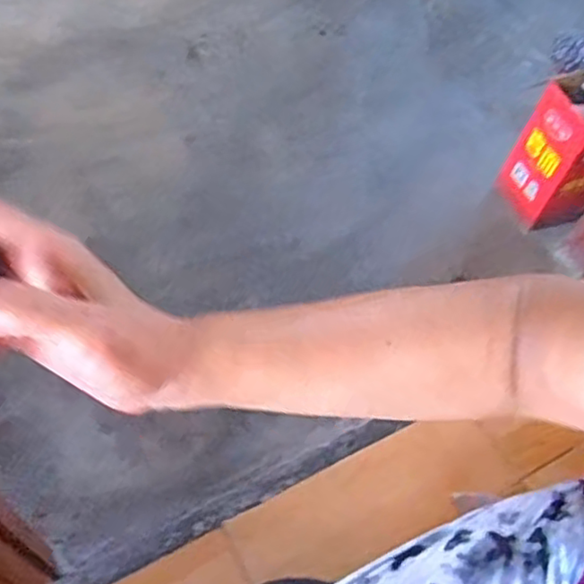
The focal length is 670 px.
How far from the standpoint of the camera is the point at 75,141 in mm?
1172

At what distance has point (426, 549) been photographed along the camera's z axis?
517 mm

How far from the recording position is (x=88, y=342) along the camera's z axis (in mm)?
276

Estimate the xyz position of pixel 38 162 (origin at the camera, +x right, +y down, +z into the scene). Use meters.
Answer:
(-0.438, -0.226, 1.128)

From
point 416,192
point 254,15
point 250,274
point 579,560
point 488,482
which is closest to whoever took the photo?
point 579,560

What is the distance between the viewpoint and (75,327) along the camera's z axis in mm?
272

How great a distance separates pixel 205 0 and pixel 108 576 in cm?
110.4

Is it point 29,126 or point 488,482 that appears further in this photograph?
point 29,126

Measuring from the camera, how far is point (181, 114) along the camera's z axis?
48.45 inches

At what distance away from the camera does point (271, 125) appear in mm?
1232

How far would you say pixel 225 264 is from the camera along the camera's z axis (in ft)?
3.577

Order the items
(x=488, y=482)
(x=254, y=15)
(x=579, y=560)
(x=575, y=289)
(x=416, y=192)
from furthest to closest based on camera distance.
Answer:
(x=254, y=15) → (x=416, y=192) → (x=488, y=482) → (x=579, y=560) → (x=575, y=289)

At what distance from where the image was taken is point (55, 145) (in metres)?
1.159

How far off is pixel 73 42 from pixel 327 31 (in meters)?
0.523

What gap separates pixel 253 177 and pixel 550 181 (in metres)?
0.495

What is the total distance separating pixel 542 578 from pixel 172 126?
981 mm

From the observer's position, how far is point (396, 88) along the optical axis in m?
1.311

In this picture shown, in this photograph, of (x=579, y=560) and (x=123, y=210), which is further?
(x=123, y=210)

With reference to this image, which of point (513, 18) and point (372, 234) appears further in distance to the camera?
point (513, 18)

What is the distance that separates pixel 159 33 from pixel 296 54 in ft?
0.912

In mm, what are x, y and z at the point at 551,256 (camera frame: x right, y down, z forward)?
(435, -63, 1143)

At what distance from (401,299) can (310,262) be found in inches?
28.37

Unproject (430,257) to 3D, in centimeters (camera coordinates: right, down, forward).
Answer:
(23.4, -6.2, 114.5)
